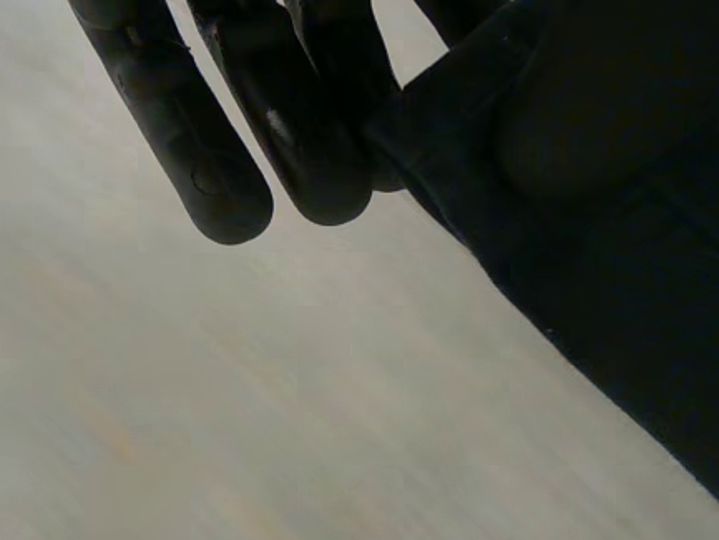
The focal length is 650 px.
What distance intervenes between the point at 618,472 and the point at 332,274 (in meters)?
0.296

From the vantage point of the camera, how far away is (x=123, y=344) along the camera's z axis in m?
0.614

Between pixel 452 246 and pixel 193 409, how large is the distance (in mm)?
272

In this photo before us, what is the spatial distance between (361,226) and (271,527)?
271 mm

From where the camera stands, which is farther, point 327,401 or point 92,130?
point 92,130

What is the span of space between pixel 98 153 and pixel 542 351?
482 millimetres

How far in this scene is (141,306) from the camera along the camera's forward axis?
2.045ft

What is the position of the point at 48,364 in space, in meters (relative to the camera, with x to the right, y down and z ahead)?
(-0.281, 0.085, 0.618)

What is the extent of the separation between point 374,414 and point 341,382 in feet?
0.131

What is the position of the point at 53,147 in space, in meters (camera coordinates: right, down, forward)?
(-0.316, -0.129, 0.691)

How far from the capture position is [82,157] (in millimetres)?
684

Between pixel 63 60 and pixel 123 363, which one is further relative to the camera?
pixel 63 60

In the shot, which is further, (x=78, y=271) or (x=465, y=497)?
(x=78, y=271)

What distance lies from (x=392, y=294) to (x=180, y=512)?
0.255 m

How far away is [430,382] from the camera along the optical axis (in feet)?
1.859

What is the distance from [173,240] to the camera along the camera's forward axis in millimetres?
641

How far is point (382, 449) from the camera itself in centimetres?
55.6

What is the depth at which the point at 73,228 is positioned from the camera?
0.659 m

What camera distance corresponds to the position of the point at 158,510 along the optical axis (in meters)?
0.565

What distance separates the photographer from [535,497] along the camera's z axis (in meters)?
0.527

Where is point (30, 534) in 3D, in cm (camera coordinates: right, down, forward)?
(-27.3, 21.9, 57.3)
